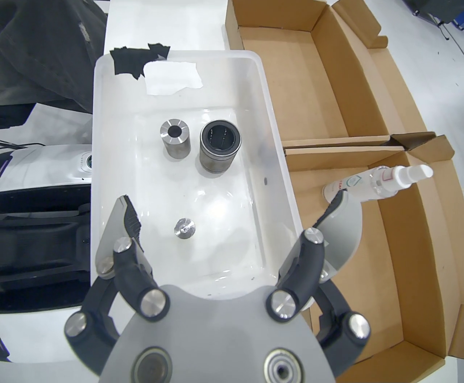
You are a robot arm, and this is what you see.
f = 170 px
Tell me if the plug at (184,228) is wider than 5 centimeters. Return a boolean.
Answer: False
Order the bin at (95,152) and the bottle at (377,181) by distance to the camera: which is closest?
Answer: The bin.
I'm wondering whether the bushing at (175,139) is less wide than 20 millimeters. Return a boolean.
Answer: False
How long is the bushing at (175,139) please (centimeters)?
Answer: Probably 5.9 centimeters.
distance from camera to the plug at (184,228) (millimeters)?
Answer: It's 201 millimeters away.
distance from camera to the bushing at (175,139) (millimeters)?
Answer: About 227 millimeters from the camera.
